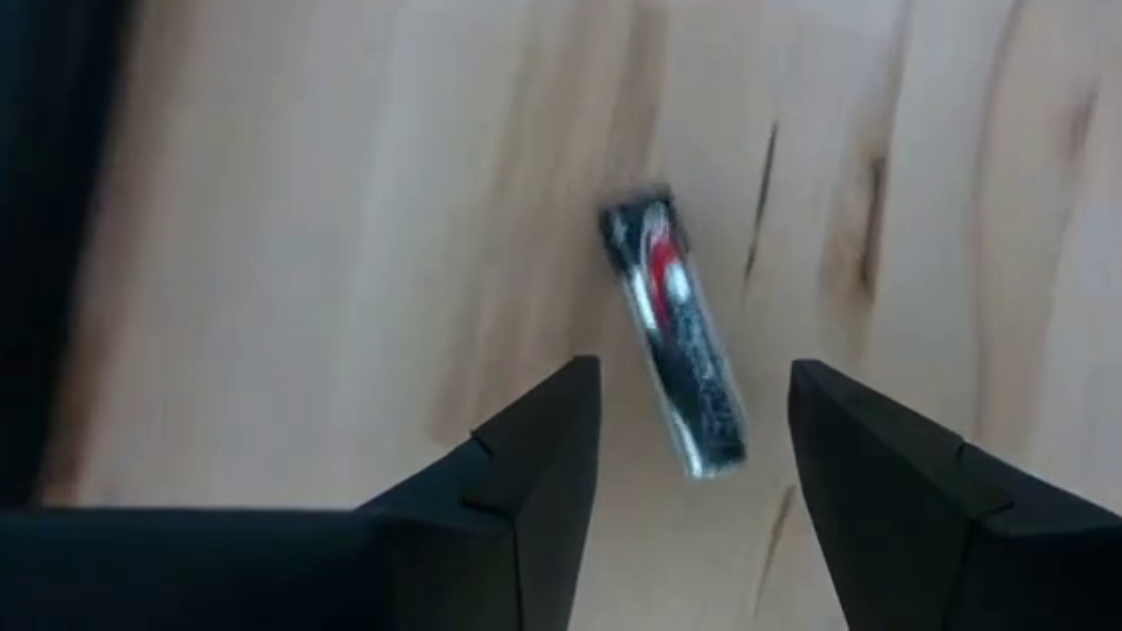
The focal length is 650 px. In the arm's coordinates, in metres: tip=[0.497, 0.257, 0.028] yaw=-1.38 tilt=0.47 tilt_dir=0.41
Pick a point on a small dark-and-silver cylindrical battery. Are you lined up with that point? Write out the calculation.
Small dark-and-silver cylindrical battery: pixel (677, 359)
Going straight down, the gripper lands at: (702, 390)
Offset right in the picture ≈ -0.005 m
Offset up in the picture ≈ 0.005 m
Picture right, in the arm's axes = (cos(yaw), sin(yaw)) = (cos(-1.38), sin(-1.38)) = (0.190, -0.982)
Picture up, in the arm's axes = (-sin(yaw), cos(yaw)) = (0.982, 0.190)
Move = offset right × picture right + offset up × picture up = -0.005 × (0.190, -0.982) + 0.005 × (0.982, 0.190) = (0.004, 0.006) m
Goal = tip + move = (0.497, 0.257) + (0.004, 0.006) = (0.501, 0.263) m
Length of the move = √(0.004² + 0.006²) = 0.007 m
Lined up (within 0.02 m)? 0.007 < 0.02, so yes
